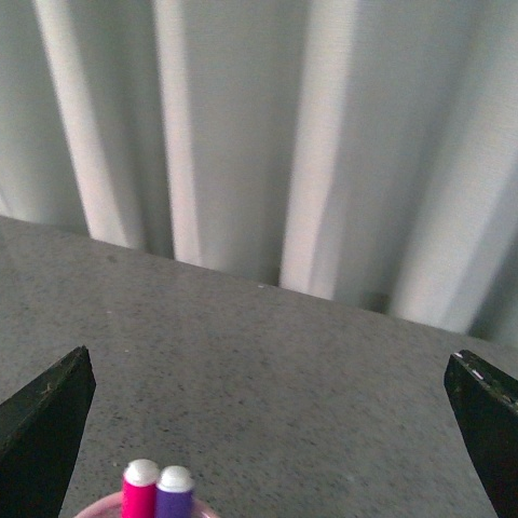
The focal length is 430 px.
To tap the pink pen at [140, 477] on the edge nearest to the gripper, which edge should the gripper aim for, left or right as seen by the camera? right
Suppose the image is cut in two down the middle and only the right piece is saved. Is the purple pen at [176, 485] in the saved piece? no
Which half of the picture (right or left) would you mask so that the purple pen at [176, 485] stays visible? right
To extend this photo's scene beyond the gripper, continuing away from the pink pen at [140, 477], should I add canvas on the left or right edge? right
